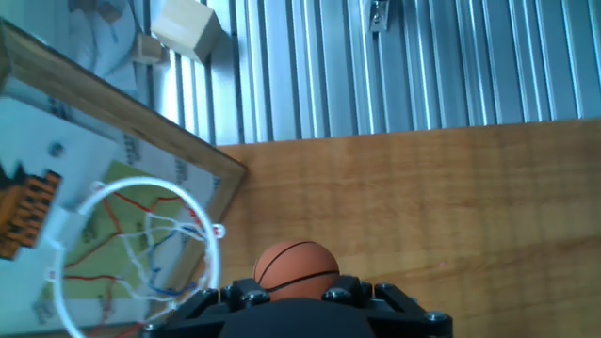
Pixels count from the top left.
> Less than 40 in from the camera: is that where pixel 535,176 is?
Yep
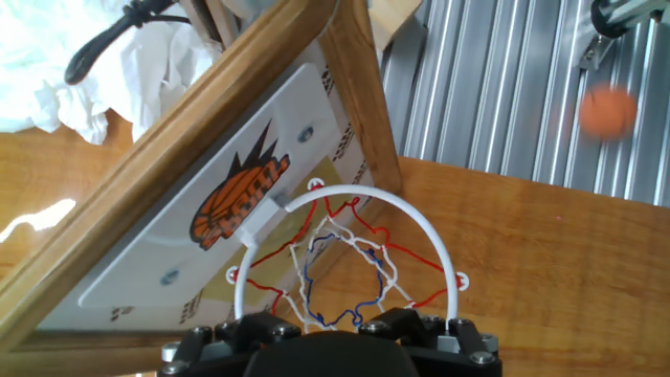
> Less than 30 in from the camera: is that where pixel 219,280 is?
Yep
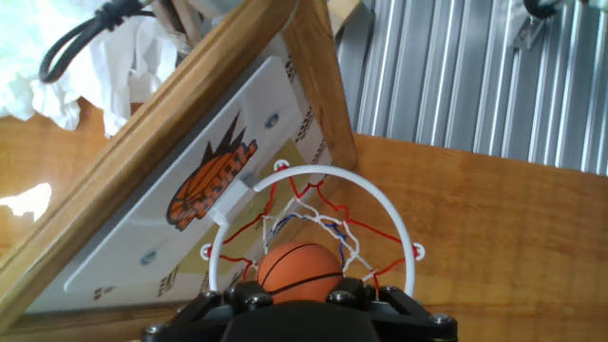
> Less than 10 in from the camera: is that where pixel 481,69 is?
Nope
